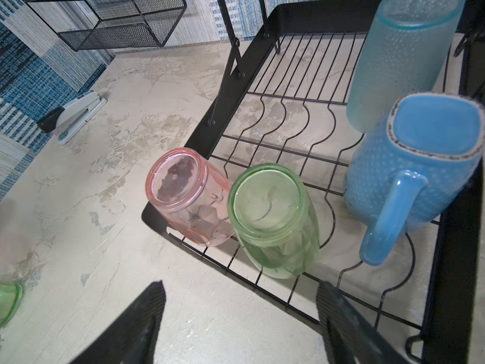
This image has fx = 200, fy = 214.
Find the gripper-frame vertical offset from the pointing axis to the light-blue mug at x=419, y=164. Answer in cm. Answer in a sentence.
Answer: The TCP, moving up or down in the gripper frame to center on the light-blue mug at x=419, y=164, needs to go 3.9 cm up.
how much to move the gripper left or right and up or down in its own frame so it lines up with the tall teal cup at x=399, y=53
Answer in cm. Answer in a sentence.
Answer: The alignment correction needed for the tall teal cup at x=399, y=53 in the gripper frame is 13.7 cm right and 10.1 cm up.
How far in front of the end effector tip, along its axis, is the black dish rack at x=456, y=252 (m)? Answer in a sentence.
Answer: Looking down the gripper's axis, the fingertips are behind the black dish rack at x=456, y=252 by 0.061 m.
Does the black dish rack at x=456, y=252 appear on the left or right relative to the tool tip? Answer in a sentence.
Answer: Horizontally, the black dish rack at x=456, y=252 is offset from the gripper to the right.
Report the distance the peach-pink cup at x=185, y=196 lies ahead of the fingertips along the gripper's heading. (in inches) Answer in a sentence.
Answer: The forward distance from the fingertips along the gripper's pointing direction to the peach-pink cup at x=185, y=196 is 3.8 in.
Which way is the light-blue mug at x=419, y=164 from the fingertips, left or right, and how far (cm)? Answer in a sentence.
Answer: For the fingers to line up with the light-blue mug at x=419, y=164, the hand should shift 11.2 cm right.
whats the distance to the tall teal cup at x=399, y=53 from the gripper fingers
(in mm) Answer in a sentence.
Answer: The tall teal cup at x=399, y=53 is located 223 mm from the end effector's fingertips.
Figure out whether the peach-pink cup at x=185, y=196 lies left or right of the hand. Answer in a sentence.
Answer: To bring the tool in line with the peach-pink cup at x=185, y=196, nudge it left.
